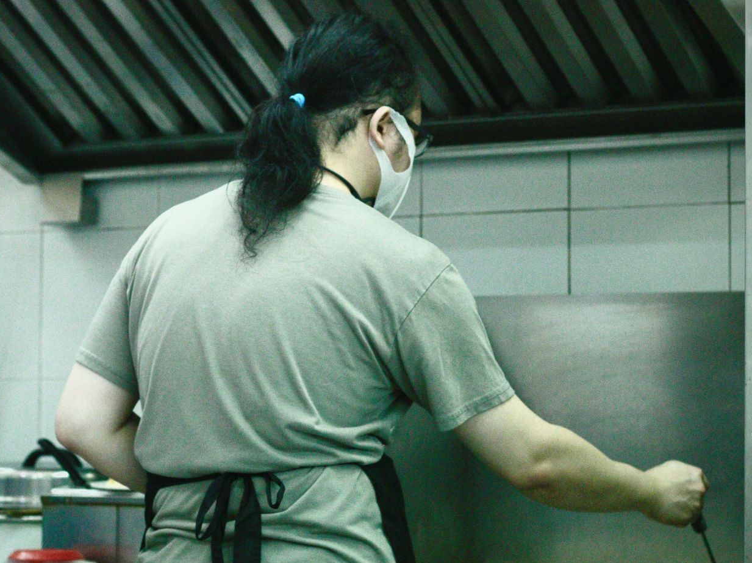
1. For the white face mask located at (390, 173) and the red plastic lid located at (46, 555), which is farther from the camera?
That would be the red plastic lid.
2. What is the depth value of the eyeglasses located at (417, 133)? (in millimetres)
Roughly 2595mm.
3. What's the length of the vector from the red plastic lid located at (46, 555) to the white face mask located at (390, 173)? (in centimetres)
About 108cm.
